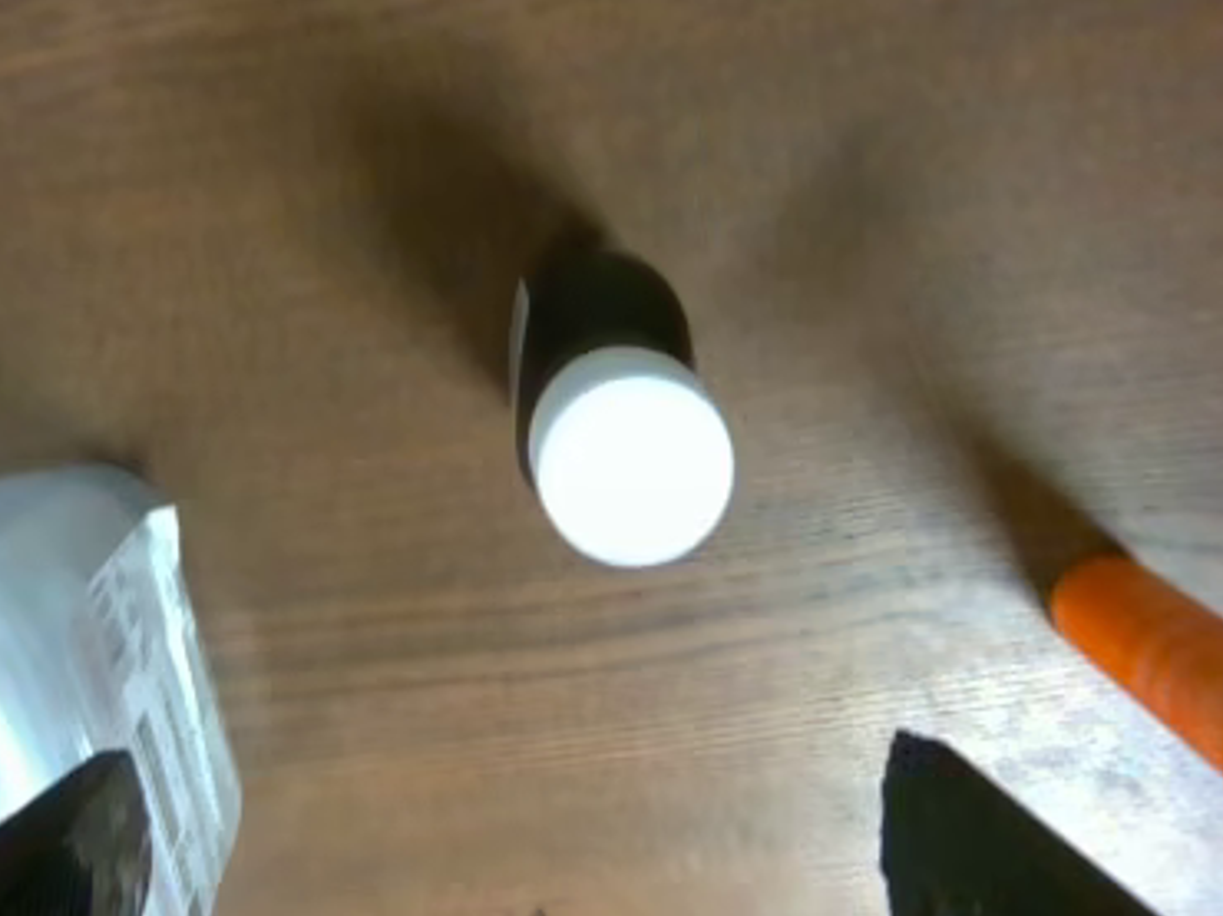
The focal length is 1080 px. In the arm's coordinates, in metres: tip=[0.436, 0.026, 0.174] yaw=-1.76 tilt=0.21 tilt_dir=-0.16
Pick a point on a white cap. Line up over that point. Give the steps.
White cap: at (626, 431)
Spot straight below the gripper: (482, 396)
Gap right in the image: about 0.022 m
Gap up in the image: about 0.016 m, after correcting for the viewing angle (in raw pixels, the point is below the landing spot)
Image right, in the arm's axes = (cos(yaw), sin(yaw)) = (cos(-1.76), sin(-1.76)) = (-0.188, -0.982)
Image up, in the arm's axes = (-sin(yaw), cos(yaw)) = (0.982, -0.188)
Move = gap right * image right + gap up * image up = 0.022 * (-0.188, -0.982) + 0.016 * (0.982, -0.188) = (0.012, -0.025) m
Target = tip + move = (0.436, 0.026) + (0.012, -0.025) = (0.448, 0.001) m
Length of the move = sqrt(0.012^2 + (-0.025)^2) = 0.028 m
Lined up before the move (within 0.02 m)? 0.028 >= 0.02, so no
